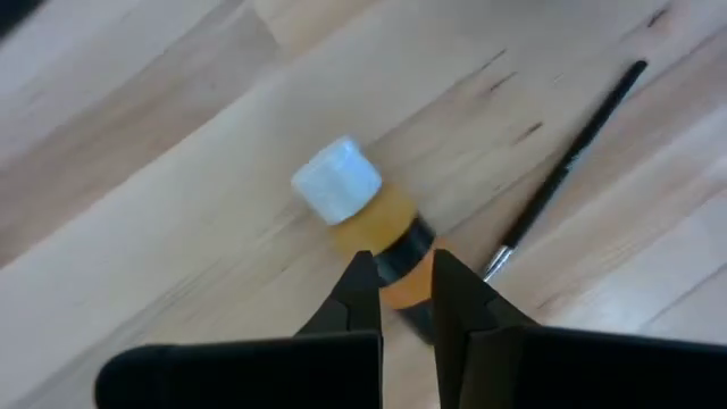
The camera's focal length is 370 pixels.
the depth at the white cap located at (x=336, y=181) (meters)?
About 0.139 meters from the camera.
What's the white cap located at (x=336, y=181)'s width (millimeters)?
It measures about 28 millimeters.
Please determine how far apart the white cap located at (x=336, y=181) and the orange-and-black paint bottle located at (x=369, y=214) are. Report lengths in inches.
Around 0.7 inches.
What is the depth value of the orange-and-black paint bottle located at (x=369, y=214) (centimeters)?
Around 14.2 centimeters.
